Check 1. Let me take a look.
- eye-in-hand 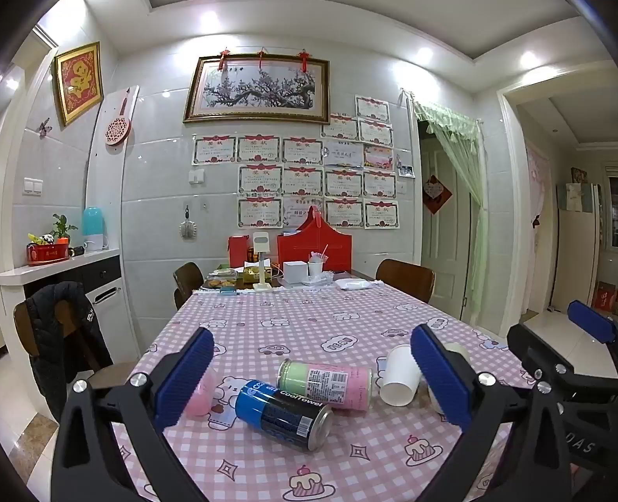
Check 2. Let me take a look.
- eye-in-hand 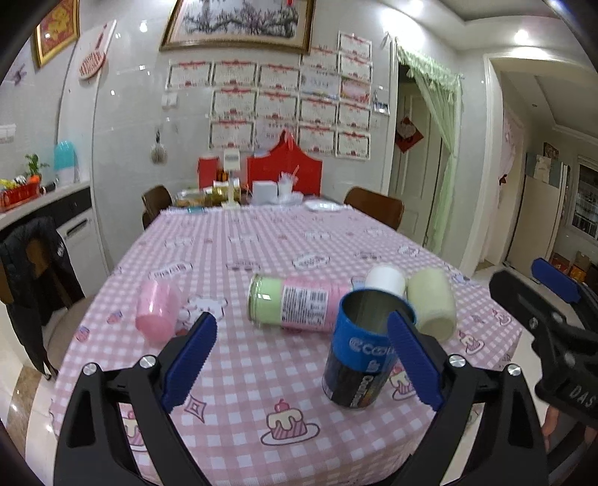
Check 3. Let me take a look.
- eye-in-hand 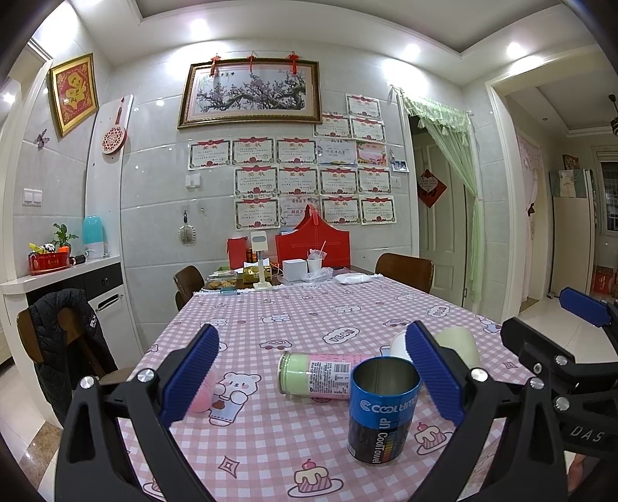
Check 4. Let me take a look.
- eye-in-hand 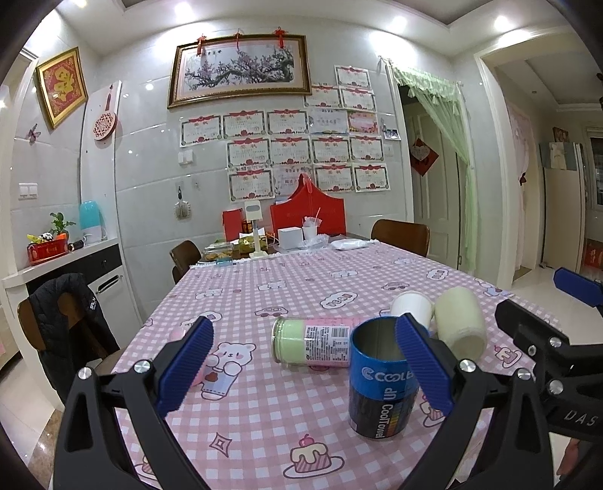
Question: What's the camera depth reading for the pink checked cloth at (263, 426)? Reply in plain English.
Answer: The camera is 7.8 inches from the pink checked cloth at (263, 426).

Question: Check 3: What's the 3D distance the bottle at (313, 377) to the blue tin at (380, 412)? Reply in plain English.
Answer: About 5.6 inches.

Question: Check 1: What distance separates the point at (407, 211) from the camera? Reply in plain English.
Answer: It's roughly 66.2 inches from the lens.

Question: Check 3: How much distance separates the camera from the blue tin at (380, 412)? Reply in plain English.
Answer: That's 6.5 inches.

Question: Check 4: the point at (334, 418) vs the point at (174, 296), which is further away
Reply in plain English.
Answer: It's the point at (174, 296).

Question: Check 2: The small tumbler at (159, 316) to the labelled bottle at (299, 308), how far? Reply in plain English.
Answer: Just about 6.9 inches.

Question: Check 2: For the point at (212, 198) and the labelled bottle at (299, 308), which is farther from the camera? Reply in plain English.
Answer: The point at (212, 198) is the more distant one.

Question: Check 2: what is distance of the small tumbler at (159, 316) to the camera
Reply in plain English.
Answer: Its depth is about 9.1 inches.

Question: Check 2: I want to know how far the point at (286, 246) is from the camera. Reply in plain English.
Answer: 23.0 inches.

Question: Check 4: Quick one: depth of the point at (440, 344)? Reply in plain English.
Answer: Roughly 3.1 inches from the viewpoint.

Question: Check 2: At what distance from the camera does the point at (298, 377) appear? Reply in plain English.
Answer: The camera is 9.2 inches from the point at (298, 377).

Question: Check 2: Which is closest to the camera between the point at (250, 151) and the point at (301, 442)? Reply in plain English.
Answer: Going with the point at (301, 442).

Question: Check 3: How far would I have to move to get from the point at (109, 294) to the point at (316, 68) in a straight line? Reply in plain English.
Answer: Somewhere around 82.3 inches.

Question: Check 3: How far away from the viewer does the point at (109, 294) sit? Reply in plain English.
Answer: Somewhere near 41.2 inches.

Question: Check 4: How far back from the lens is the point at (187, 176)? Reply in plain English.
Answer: Its depth is about 50.5 inches.

